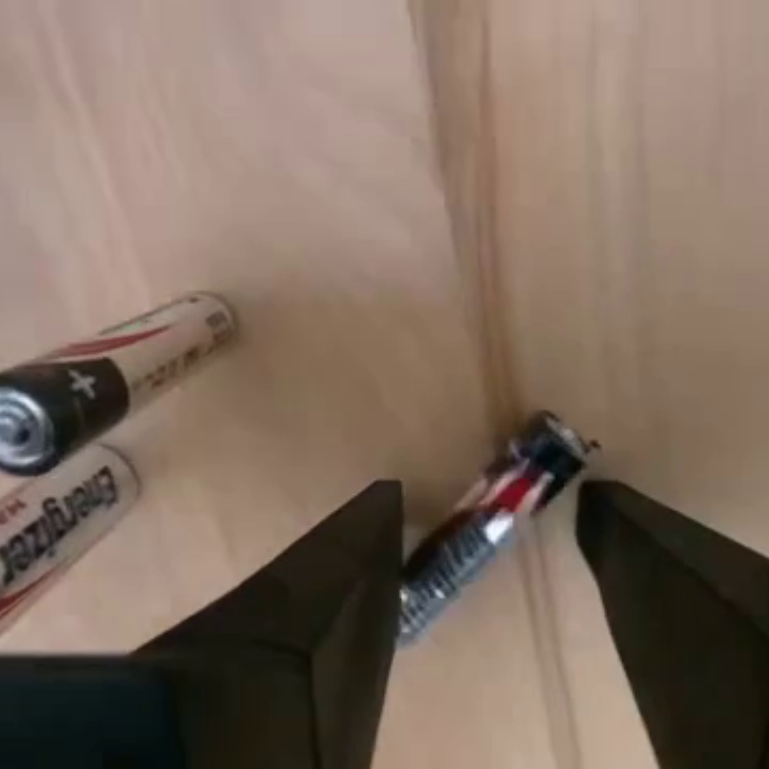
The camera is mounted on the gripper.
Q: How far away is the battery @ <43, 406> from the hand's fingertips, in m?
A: 0.068 meters
